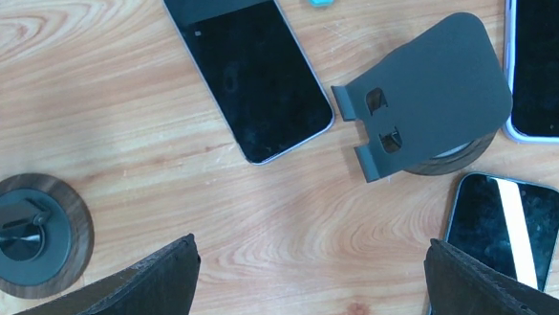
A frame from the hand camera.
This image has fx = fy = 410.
From the camera's point of view, which way should the gripper move to get away from the black phone, right or left? right
Which direction, left or right, in the camera's frame, would you tell someone to slide the gripper so it sits level with the black phone side to side? left
